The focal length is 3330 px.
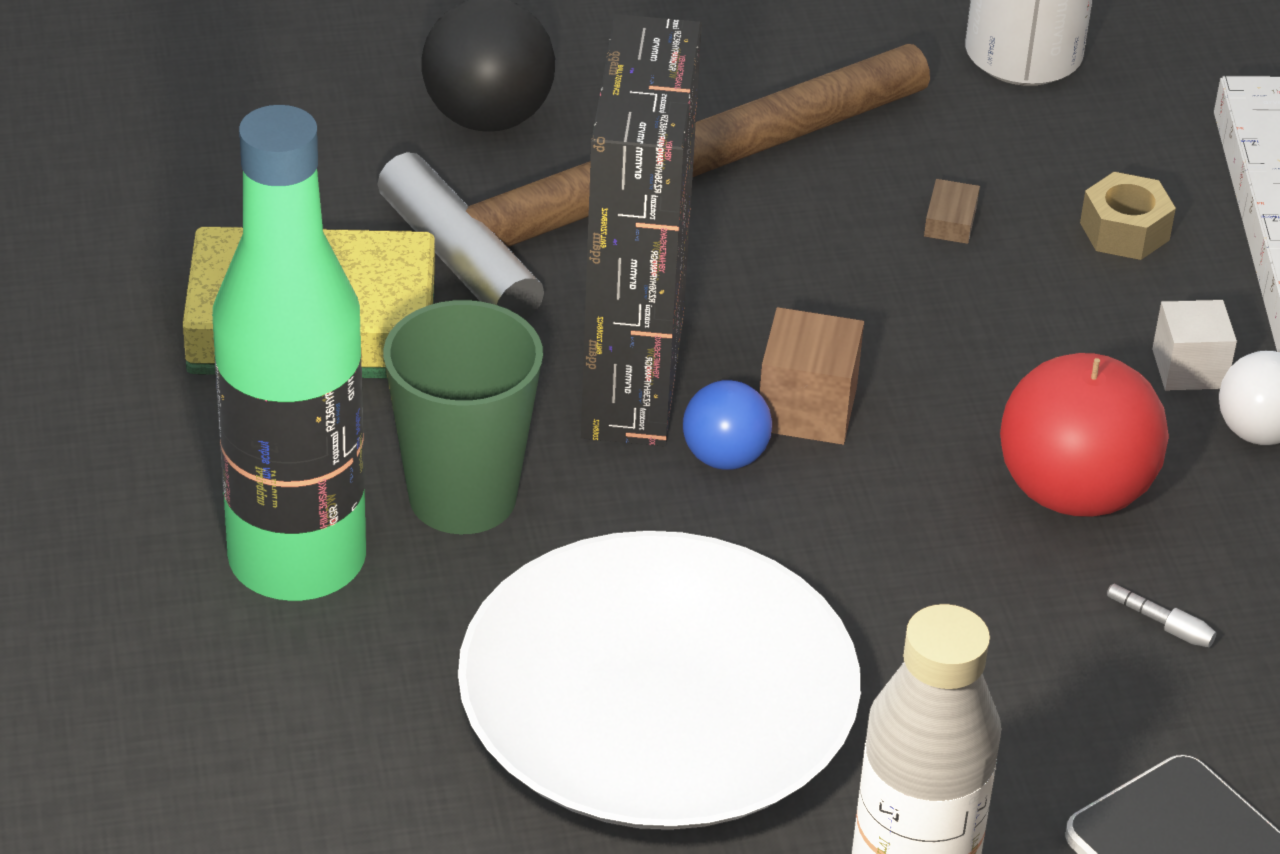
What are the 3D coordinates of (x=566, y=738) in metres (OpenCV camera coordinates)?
(-0.030, 0.128, 1.367)

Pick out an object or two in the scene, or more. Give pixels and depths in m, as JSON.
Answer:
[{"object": "bottle", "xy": [931, 743], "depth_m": 1.216}]

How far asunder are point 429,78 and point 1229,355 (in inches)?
16.34

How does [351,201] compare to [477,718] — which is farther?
[351,201]

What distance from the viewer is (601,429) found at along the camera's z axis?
4.925 ft

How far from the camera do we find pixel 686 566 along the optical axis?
1413mm

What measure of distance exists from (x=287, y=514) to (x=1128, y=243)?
461mm

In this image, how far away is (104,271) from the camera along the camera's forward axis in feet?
5.186

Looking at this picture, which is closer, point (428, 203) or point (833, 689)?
point (833, 689)

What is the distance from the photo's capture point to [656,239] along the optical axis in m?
1.424

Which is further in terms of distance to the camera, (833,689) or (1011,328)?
(1011,328)

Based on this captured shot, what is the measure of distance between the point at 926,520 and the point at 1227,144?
31.9 centimetres

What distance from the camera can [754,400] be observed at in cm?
147.6

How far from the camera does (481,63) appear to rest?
162.4cm

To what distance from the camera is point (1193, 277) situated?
160.8 cm

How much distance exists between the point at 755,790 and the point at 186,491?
0.304m

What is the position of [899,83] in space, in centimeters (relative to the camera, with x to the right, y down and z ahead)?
(13.2, -17.4, 168.6)

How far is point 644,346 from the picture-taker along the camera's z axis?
146.5 centimetres
